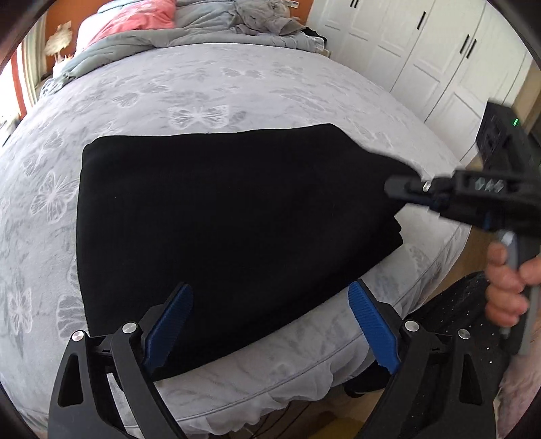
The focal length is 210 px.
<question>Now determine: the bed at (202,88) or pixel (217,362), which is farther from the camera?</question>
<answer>The bed at (202,88) is the farther one.</answer>
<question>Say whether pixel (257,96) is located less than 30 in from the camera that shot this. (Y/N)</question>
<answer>Y</answer>
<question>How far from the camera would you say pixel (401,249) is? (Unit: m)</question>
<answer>Looks like 0.241 m.</answer>
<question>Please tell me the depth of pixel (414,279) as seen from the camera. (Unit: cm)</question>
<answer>Approximately 22.2 cm.</answer>
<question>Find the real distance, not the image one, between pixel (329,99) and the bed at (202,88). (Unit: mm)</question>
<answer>My estimate is 334 mm.</answer>
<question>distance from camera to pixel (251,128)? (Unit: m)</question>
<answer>Roughly 0.312 m.</answer>
